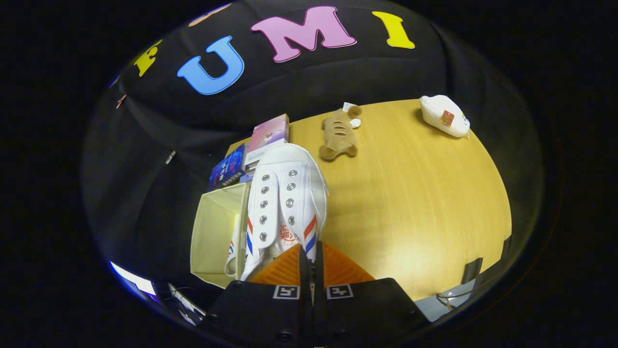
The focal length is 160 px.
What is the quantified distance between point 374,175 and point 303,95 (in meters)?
0.523

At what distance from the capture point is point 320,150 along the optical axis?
0.471 m

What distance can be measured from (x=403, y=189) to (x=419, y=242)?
160 millimetres

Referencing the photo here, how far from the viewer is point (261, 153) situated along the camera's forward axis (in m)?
0.491

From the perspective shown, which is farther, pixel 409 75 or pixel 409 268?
pixel 409 75

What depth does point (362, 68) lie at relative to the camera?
490 mm

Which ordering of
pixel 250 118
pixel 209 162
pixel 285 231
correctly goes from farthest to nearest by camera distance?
pixel 209 162
pixel 250 118
pixel 285 231

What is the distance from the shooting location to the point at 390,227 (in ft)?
1.040

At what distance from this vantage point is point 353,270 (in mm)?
88

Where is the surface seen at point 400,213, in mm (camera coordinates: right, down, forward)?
(205, 89, 326)

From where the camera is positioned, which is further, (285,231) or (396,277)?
(396,277)

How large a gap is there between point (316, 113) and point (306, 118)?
58 mm

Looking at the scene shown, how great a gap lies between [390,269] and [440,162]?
35.3 cm

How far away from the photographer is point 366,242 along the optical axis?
12.60 inches

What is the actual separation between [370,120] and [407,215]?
431 mm

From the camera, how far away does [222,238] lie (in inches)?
15.72

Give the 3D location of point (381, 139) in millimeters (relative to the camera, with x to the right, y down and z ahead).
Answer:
(226, -155, 476)

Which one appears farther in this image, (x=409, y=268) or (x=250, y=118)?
(x=250, y=118)

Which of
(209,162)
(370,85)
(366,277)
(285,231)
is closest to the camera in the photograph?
(366,277)

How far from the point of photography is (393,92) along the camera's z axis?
584 mm

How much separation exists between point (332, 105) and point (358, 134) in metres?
0.277

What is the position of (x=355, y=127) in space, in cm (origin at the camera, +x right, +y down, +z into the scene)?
(15.0, -21.7, 52.4)

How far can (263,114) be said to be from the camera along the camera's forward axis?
0.708 metres
